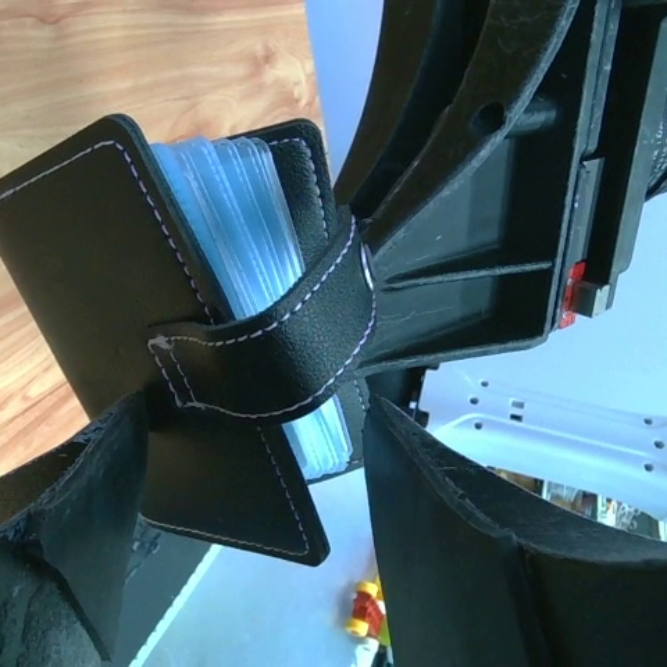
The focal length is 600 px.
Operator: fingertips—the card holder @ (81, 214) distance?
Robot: Looks like 6.2 centimetres.
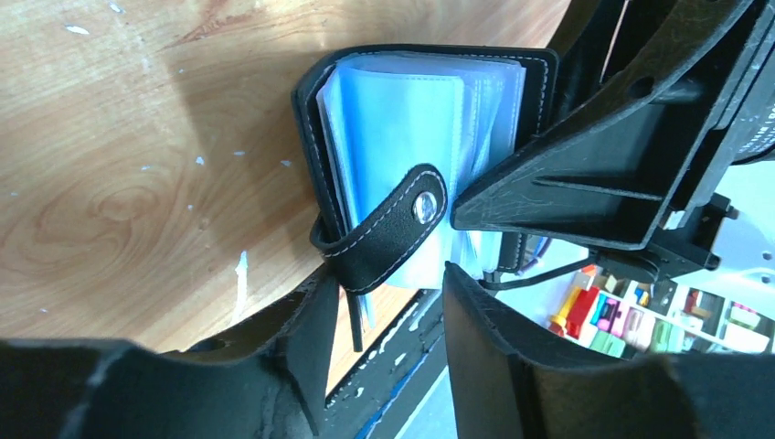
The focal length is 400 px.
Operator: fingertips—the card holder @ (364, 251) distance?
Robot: Looks like 2.7 centimetres.
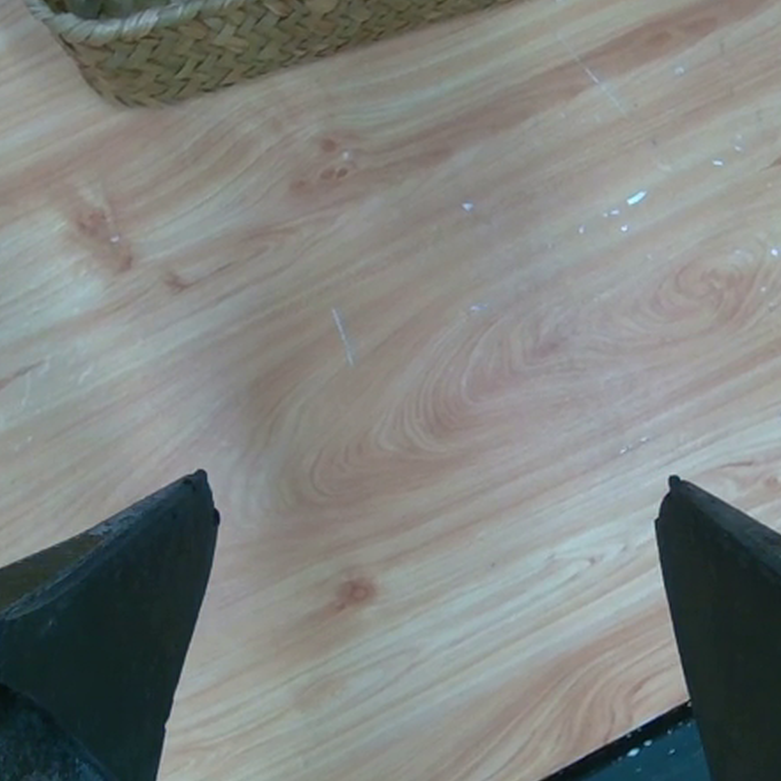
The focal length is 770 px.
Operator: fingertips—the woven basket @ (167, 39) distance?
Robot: Looks like 17.5 centimetres.
